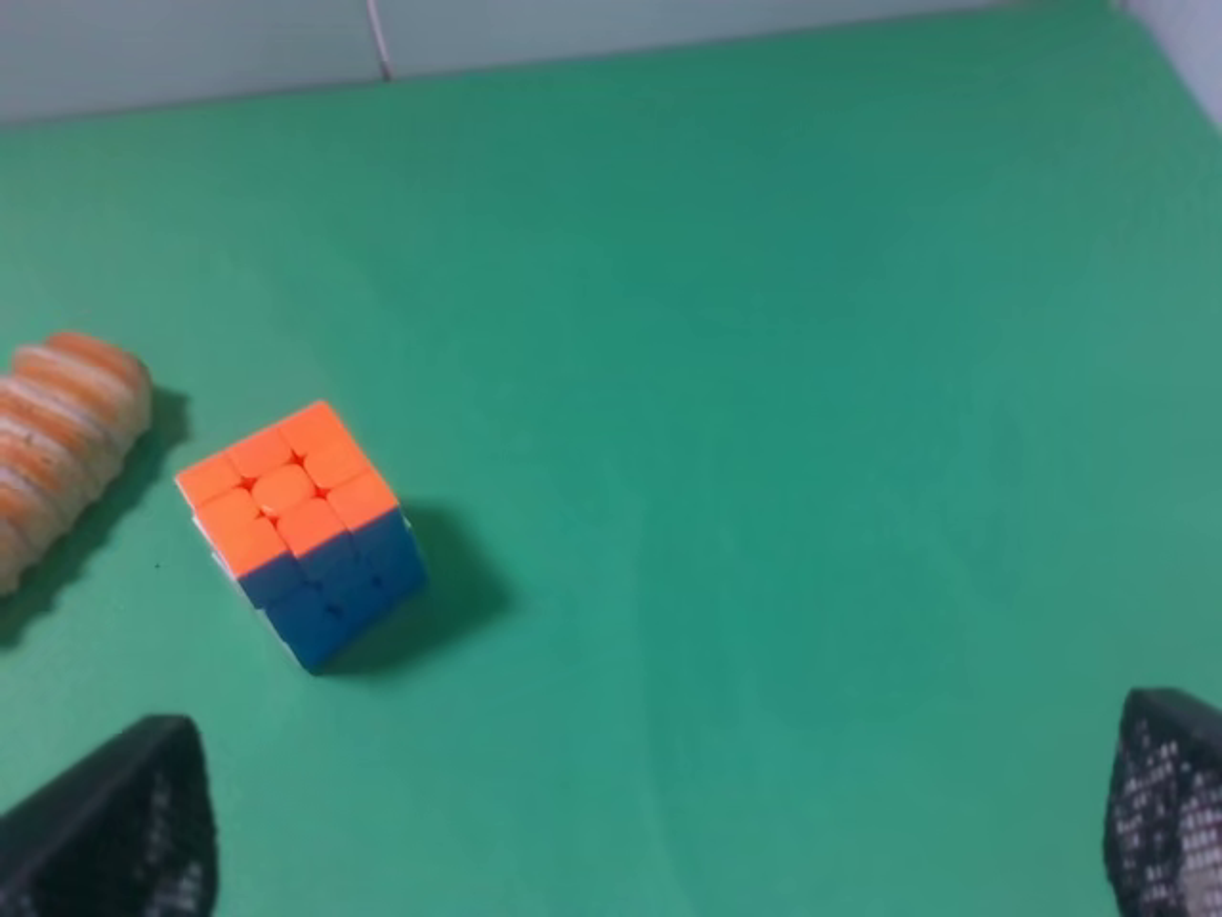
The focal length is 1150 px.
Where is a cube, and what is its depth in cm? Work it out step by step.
Location: (302, 524)
Opposite edges: (242, 441), (375, 623)
Span in the image = sqrt((375 - 242)^2 + (623 - 441)^2) = 225 px
Physical span: about 7.8 cm
Distance = focal length * physical span / span in the image = 1150 * 7.8 / 225 = 39.9 cm
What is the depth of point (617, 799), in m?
0.363
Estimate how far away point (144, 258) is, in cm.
55.2
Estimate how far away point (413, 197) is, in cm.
57.0
